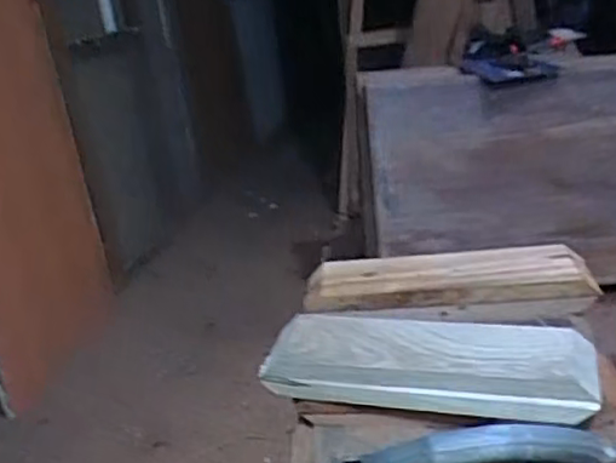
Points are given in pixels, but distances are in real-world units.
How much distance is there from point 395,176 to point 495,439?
2.251m

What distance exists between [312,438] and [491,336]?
0.263 metres

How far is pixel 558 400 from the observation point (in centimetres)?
85.1

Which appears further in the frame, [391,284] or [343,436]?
[391,284]

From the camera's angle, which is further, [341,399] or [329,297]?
[329,297]

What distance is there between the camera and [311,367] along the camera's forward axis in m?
0.927

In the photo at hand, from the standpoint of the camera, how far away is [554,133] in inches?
110.99

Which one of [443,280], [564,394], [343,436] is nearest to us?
[564,394]

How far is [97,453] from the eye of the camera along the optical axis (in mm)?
2343

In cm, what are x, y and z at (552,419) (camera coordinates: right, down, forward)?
(27.9, 21.5, 85.6)

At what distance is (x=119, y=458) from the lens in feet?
7.612

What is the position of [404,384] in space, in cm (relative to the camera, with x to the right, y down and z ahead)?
(11.5, 18.2, 89.0)

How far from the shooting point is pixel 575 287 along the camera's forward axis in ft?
3.333

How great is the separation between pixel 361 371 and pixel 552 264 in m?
0.333

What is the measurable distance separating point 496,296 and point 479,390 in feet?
0.626

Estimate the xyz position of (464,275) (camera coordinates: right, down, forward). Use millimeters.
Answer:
(219, 62, 1052)

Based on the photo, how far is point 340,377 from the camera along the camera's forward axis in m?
0.914

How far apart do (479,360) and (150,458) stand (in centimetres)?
169.5

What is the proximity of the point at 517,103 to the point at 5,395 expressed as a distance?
2161 millimetres

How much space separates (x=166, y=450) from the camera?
2345 millimetres

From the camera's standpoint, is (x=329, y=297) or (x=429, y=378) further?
(x=329, y=297)

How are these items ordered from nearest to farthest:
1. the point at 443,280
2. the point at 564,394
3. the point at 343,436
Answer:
the point at 564,394
the point at 343,436
the point at 443,280

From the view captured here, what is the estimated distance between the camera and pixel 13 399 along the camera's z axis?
2.651 m
